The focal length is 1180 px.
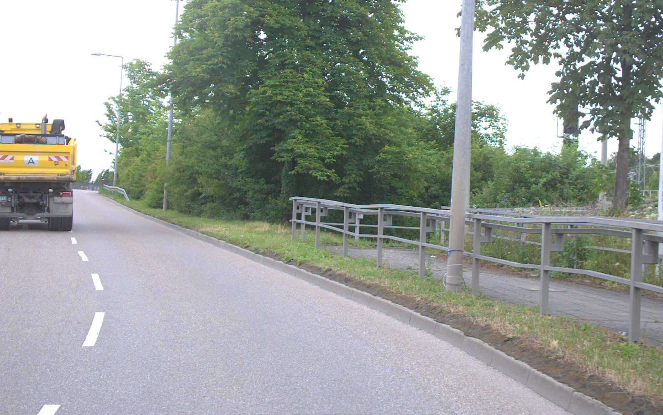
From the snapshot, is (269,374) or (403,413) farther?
(269,374)

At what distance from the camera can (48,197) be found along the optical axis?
34.2 m

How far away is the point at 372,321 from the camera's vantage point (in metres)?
13.5

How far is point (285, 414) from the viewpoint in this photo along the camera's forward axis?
26.7ft

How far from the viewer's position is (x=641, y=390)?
25.4 feet

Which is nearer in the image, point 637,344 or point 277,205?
point 637,344

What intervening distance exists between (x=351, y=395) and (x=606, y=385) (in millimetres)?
1938

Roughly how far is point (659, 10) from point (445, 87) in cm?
2291

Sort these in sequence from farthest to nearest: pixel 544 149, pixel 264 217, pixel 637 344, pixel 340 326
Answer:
pixel 264 217 → pixel 544 149 → pixel 340 326 → pixel 637 344

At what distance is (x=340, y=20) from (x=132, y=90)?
4646cm

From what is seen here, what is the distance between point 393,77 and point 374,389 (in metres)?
28.1

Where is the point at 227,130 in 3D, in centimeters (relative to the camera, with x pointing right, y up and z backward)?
(-357, 254, -4150)

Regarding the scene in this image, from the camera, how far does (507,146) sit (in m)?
40.0

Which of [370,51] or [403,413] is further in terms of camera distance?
[370,51]

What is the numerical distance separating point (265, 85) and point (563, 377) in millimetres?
27703

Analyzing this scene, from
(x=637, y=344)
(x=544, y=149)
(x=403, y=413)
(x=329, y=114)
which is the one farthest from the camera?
(x=329, y=114)

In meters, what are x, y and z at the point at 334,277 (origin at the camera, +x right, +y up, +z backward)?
(0.08, -1.13, -18.04)

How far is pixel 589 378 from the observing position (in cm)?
855

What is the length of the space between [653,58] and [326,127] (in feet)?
47.7

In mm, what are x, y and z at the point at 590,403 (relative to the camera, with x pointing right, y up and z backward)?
(1742, -1323, -7896)

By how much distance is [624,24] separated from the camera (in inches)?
831

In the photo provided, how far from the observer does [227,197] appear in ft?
140

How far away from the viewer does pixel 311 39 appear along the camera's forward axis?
3461 cm
